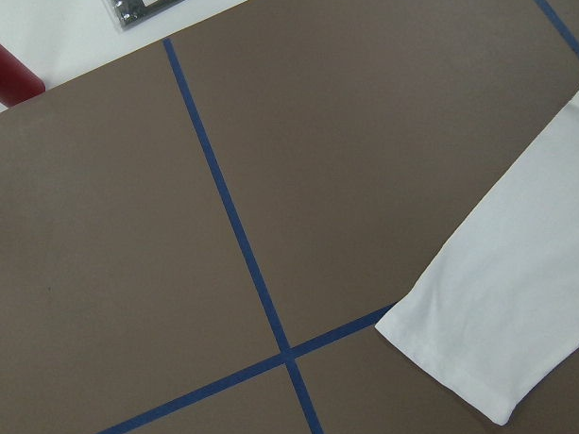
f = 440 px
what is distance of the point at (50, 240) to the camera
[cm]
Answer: roughly 48.0 cm
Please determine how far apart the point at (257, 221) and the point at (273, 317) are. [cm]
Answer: roughly 10.0 cm
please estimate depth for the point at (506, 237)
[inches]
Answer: roughly 16.4 in
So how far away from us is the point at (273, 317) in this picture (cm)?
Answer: roughly 42.4 cm
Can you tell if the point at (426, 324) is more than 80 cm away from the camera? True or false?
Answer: false
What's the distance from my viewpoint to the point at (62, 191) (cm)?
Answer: roughly 49.6 cm
